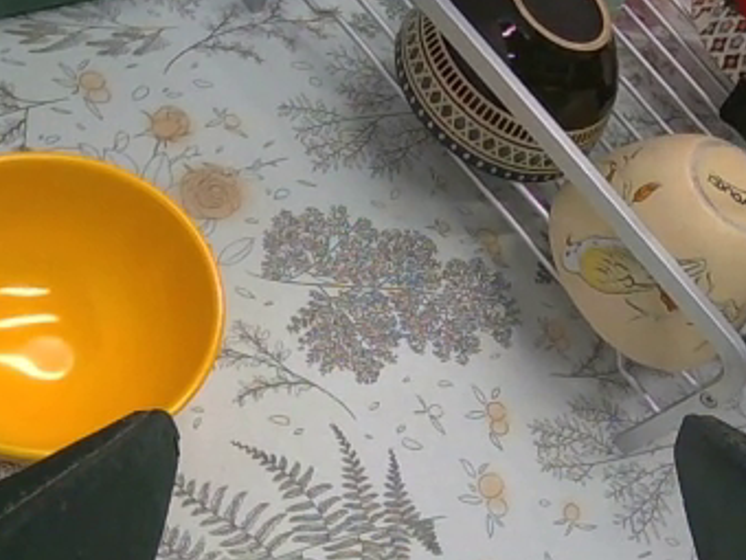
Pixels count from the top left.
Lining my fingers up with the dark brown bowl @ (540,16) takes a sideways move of 4.6 centimeters right.
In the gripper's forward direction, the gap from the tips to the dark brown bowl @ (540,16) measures 26.0 centimeters.
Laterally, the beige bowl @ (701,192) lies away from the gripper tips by 11.2 centimeters right.
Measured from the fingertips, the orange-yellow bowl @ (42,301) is 22.2 centimeters away.
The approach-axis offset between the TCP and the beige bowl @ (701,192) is 19.4 centimeters.
